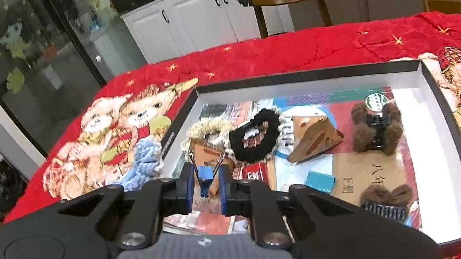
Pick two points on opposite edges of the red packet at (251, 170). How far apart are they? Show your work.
Actual span ≈ 2.5 cm
Opposite edges: (242, 168), (267, 174)
Span in pixels = √((267 - 242)² + (174 - 168)²) = 26 px
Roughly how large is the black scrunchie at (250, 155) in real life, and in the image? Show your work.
Actual span ≈ 5.8 cm
Opposite edges: (234, 153), (279, 121)
Span in pixels = √((279 - 234)² + (153 - 121)²) = 55 px
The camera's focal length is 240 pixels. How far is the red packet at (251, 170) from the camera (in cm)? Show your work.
Depth = focal length × actual span / span in pixels = 240 × 2.5 / 26 = 23.1 cm
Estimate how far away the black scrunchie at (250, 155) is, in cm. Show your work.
Depth = focal length × actual span / span in pixels = 240 × 5.8 / 55 = 25.3 cm
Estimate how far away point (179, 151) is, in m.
0.311
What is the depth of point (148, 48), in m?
2.137
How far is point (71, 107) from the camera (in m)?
1.661
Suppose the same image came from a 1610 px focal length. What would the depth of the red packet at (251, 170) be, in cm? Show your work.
Depth = focal length × actual span / span in pixels = 1610 × 2.5 / 26 = 154.8 cm
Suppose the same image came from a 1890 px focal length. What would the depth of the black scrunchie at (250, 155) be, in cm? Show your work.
Depth = focal length × actual span / span in pixels = 1890 × 5.8 / 55 = 199.3 cm
